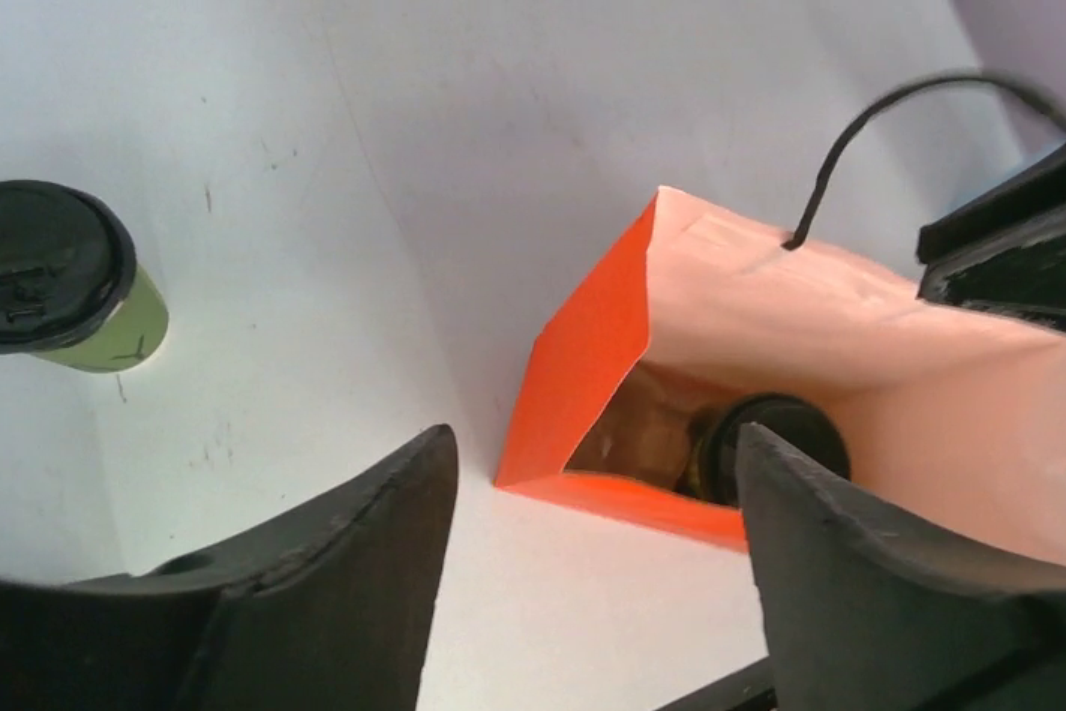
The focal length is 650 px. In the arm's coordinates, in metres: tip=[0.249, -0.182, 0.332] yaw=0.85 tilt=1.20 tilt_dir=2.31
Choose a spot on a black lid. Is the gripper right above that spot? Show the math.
Black lid: at (50, 255)
Going straight down, the gripper lands at: (472, 524)
Offset right in the picture ≈ -0.221 m
Offset up in the picture ≈ 0.118 m
Picture right, in the arm's axes = (cos(yaw), sin(yaw)) = (cos(0.85), sin(0.85)) = (0.660, 0.751)
Picture up, in the arm's axes = (-sin(yaw), cos(yaw)) = (-0.751, 0.660)
Move = offset right * picture right + offset up * picture up = -0.221 * (0.660, 0.751) + 0.118 * (-0.751, 0.660) = (-0.234, -0.088) m
Goal = tip + move = (0.249, -0.182) + (-0.234, -0.088) = (0.015, -0.270) m
Length of the move = sqrt((-0.234)^2 + (-0.088)^2) = 0.250 m
Lined up (within 0.02 m)? 0.250 >= 0.02, so no
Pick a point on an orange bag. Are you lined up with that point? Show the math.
Orange bag: at (955, 390)
Going straight down, the gripper lands at: (472, 524)
Offset right in the picture ≈ 0.226 m
Offset up in the picture ≈ 0.056 m
Picture right, in the arm's axes = (cos(yaw), sin(yaw)) = (cos(0.85), sin(0.85)) = (0.660, 0.751)
Picture up, in the arm's axes = (-sin(yaw), cos(yaw)) = (-0.751, 0.660)
Move = offset right * picture right + offset up * picture up = 0.226 * (0.660, 0.751) + 0.056 * (-0.751, 0.660) = (0.107, 0.207) m
Goal = tip + move = (0.249, -0.182) + (0.107, 0.207) = (0.356, 0.025) m
Length of the move = sqrt(0.107^2 + 0.207^2) = 0.233 m
Lined up (within 0.02 m)? 0.233 >= 0.02, so no
